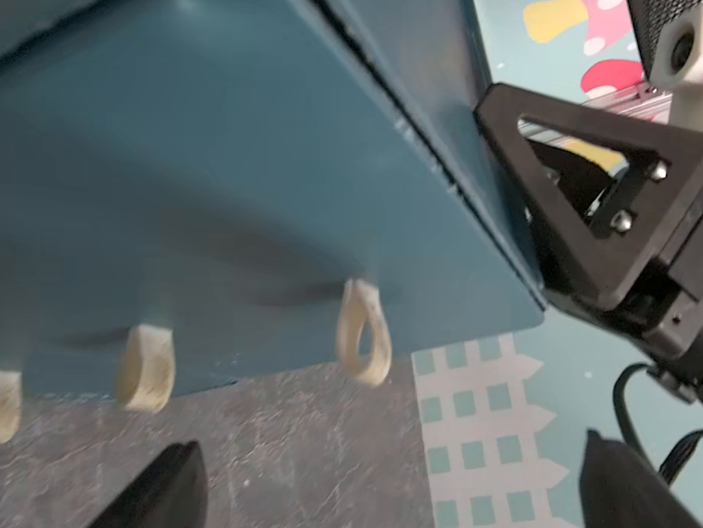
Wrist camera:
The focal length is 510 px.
1. Pixel (620,68) and pixel (686,28): distance? In cm, please.
51.0 cm
2. pixel (369,404) further than 30 cm from cam
Return a boolean.
True
3. Okay, pixel (620,68) versus pixel (686,28): which one's closer to the camera?
Pixel (686,28)
4. Of pixel (389,492) and pixel (314,215), which sits deeper in the scene?
Pixel (389,492)
5. What's farther from the viewpoint: pixel (691,259) or pixel (521,55)?
Pixel (521,55)
6. Can you estimate how far pixel (314,215) is from pixel (369,404)? In cm, please.
47.2 cm
